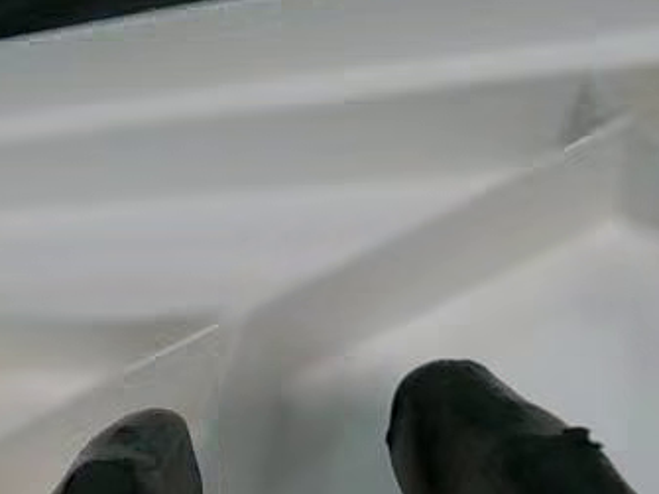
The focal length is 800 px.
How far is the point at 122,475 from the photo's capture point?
0.073m

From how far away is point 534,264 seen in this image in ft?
0.592

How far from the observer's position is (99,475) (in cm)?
7.3

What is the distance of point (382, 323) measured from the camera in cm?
17.4

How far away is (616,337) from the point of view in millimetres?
165

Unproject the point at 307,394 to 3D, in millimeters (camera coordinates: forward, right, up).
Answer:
(164, -5, -31)

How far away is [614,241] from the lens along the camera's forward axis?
180 mm

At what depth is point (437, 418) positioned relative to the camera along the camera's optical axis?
0.092 metres

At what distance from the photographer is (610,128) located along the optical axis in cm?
18.2

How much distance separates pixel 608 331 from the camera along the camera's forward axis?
167mm
